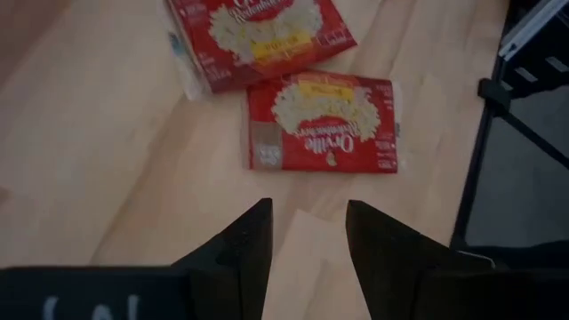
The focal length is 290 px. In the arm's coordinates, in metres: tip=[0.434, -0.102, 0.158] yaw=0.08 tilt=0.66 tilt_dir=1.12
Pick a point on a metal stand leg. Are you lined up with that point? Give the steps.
Metal stand leg: at (498, 99)
Spot straight below the gripper: (232, 219)
Offset right in the picture ~ 0.354 m
Offset up in the picture ~ 0.163 m
Picture right, in the arm's axes = (cos(yaw), sin(yaw)) = (cos(0.08), sin(0.08)) = (0.997, 0.080)
Picture up, in the arm's axes = (-sin(yaw), cos(yaw)) = (-0.080, 0.997)
Move = offset right * picture right + offset up * picture up = 0.354 * (0.997, 0.080) + 0.163 * (-0.080, 0.997) = (0.340, 0.191) m
New position = tip + move = (0.434, -0.102) + (0.340, 0.191) = (0.774, 0.089) m
Distance to move = sqrt(0.340**2 + 0.191**2) = 0.390 m
Lined up (within 0.02 m)? 0.390 >= 0.02, so no
